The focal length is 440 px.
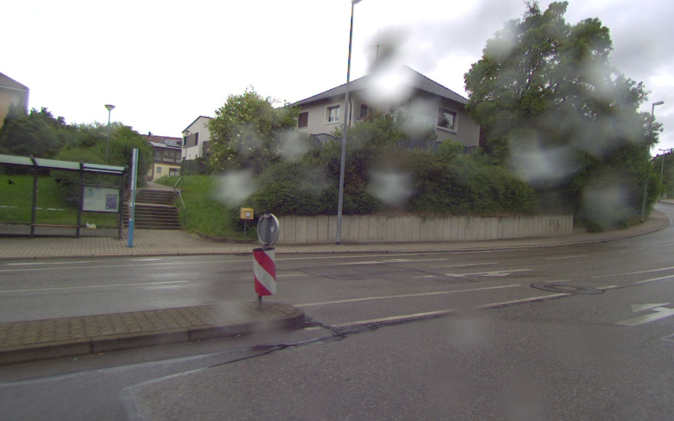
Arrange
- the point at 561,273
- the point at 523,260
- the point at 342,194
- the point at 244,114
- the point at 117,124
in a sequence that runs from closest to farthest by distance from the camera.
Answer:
the point at 561,273, the point at 523,260, the point at 342,194, the point at 244,114, the point at 117,124

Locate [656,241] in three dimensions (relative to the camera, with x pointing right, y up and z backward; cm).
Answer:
(1609, -151, -2306)

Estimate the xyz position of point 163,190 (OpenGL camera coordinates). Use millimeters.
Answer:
(-10372, 1127, -26152)

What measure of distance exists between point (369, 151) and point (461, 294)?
13.0 m

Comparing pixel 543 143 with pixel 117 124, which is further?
pixel 117 124

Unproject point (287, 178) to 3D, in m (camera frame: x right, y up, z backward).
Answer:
(-2.13, 1.33, -19.08)

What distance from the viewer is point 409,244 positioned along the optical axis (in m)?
19.1

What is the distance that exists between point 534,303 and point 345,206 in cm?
1282

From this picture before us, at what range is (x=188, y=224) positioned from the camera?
21.7 m

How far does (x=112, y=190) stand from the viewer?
1746cm

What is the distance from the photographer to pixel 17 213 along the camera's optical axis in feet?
64.5

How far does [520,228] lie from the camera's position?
26.2 meters

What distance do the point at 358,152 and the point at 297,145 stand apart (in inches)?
128

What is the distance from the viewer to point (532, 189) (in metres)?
27.3

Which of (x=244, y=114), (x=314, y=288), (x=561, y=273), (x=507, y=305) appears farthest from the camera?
(x=244, y=114)

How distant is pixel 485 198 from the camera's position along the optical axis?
24608 millimetres

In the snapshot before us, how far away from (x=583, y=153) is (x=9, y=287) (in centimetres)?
2952

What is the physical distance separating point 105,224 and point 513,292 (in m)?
18.0

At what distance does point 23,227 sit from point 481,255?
1688 centimetres

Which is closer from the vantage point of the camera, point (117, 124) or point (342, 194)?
point (342, 194)

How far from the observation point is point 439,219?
22647 mm

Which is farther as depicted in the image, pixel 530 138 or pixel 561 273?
pixel 530 138

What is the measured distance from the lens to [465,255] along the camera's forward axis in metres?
15.6
